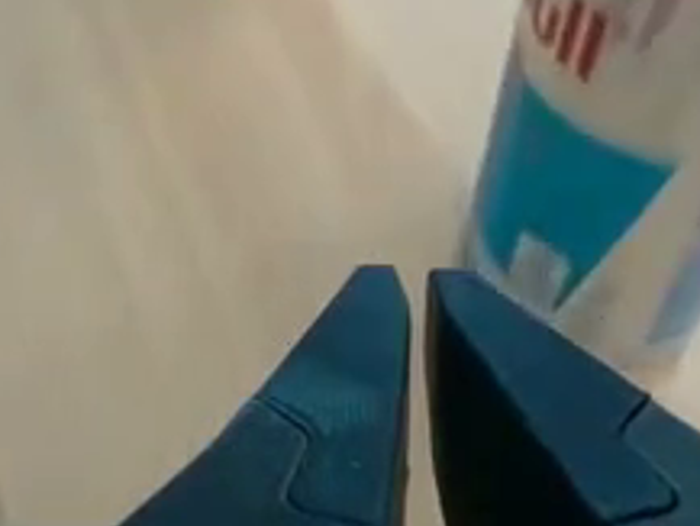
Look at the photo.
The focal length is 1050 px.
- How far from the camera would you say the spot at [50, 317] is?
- Around 21.9 centimeters.
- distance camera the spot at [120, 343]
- It's 21.6 centimeters away.
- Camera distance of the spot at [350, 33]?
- 27.8 centimeters, roughly.
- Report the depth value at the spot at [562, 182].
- It's roughly 18.0 centimeters from the lens.
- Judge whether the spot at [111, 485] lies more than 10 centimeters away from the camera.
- Yes
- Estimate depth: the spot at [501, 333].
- Close to 8.9 centimeters.
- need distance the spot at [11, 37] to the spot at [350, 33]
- The distance is about 8.9 centimeters.
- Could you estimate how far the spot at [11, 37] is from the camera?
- About 26.9 centimeters from the camera.
